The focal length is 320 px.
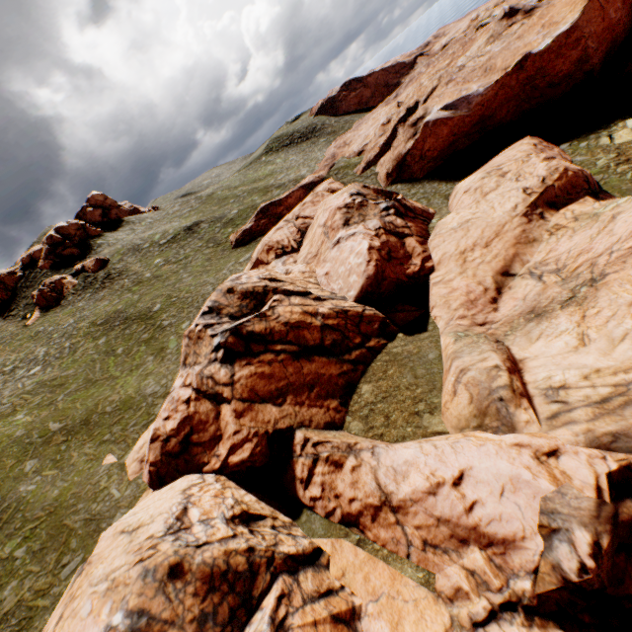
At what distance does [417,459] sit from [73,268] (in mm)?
62136

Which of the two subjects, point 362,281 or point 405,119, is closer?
point 362,281

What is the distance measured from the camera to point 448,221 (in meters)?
25.4

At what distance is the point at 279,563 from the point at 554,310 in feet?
57.7

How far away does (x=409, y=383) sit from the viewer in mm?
18422

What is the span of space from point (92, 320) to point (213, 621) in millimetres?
40979

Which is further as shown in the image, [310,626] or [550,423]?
[550,423]

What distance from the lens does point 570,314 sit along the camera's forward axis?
1580 cm

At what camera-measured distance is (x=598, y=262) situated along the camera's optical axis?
15969 millimetres

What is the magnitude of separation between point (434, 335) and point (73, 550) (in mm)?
24770

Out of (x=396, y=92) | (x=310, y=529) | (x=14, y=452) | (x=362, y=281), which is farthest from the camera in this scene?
(x=396, y=92)

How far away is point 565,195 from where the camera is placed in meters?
22.2

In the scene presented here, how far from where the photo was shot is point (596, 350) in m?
14.0

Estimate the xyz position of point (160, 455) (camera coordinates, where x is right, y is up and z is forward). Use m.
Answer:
(-8.26, -7.42, 16.78)

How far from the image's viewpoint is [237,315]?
2202 cm

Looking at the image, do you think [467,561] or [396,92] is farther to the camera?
[396,92]

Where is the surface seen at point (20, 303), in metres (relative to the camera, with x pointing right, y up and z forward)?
(-49.31, 2.06, 52.69)

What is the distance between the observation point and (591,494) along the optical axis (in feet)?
34.1

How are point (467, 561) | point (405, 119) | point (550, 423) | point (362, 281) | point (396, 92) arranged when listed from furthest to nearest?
1. point (396, 92)
2. point (405, 119)
3. point (362, 281)
4. point (550, 423)
5. point (467, 561)

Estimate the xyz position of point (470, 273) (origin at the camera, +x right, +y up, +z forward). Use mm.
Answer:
(10316, 2867, 21094)

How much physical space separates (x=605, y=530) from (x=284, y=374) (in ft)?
47.4

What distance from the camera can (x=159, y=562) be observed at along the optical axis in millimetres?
10945

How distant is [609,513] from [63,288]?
64.0m
